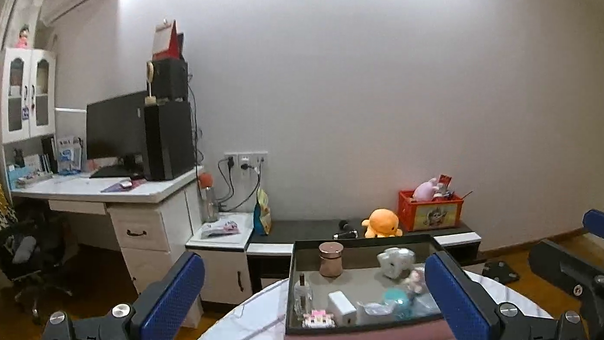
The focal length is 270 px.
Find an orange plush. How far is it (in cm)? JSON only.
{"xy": [381, 222], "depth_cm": 119.1}
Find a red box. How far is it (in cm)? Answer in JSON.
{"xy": [430, 209], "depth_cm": 125.7}
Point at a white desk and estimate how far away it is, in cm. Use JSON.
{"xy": [116, 194], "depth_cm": 90.2}
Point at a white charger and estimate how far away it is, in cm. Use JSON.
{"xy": [342, 306], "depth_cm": 32.6}
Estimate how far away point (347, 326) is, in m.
0.27
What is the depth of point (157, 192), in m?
0.92
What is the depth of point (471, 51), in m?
1.26
